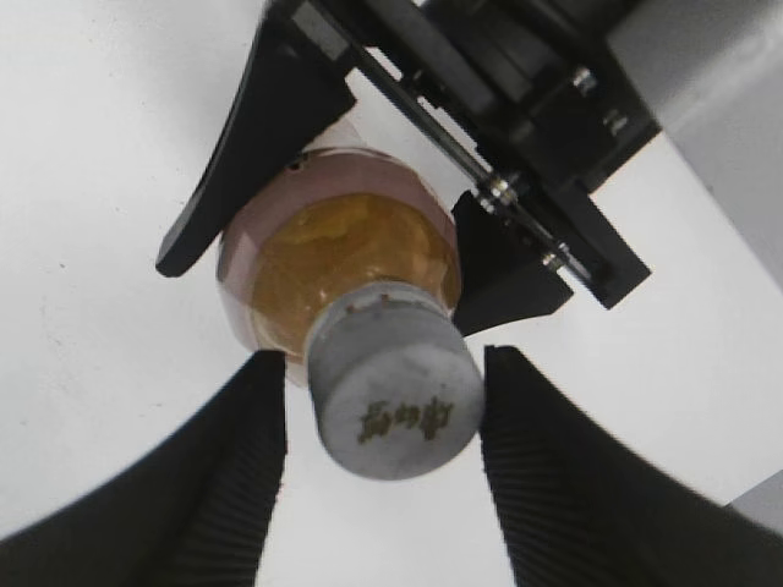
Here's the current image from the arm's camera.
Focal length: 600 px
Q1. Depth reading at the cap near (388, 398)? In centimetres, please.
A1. ~10.0 cm

